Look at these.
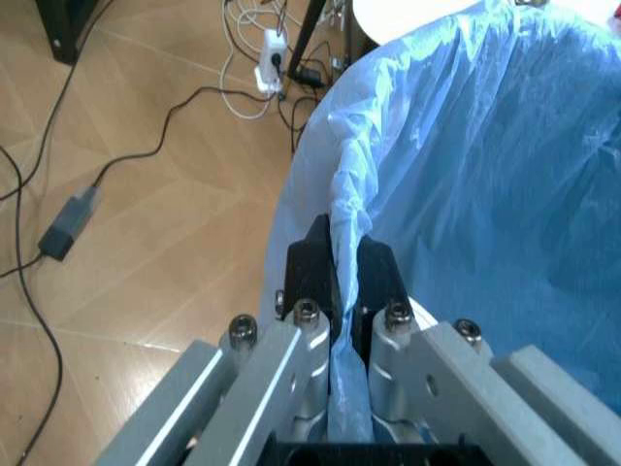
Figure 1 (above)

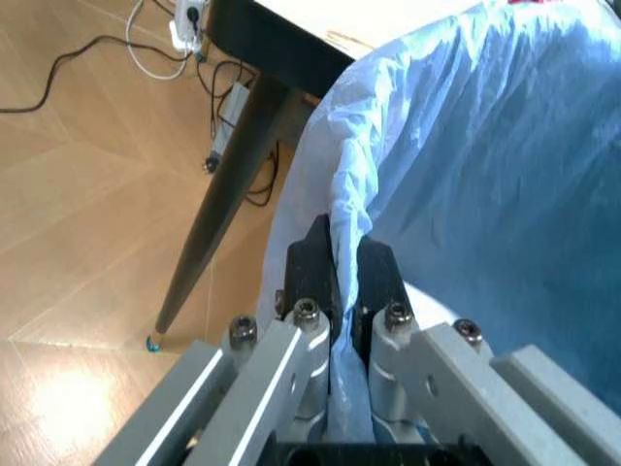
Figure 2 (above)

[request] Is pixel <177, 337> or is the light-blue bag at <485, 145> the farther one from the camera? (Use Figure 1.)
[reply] pixel <177, 337>
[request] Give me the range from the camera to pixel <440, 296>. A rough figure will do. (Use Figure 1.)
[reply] 23 cm
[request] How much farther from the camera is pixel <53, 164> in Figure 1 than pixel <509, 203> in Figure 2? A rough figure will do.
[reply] 67 cm
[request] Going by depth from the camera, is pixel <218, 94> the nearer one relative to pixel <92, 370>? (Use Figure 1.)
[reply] no
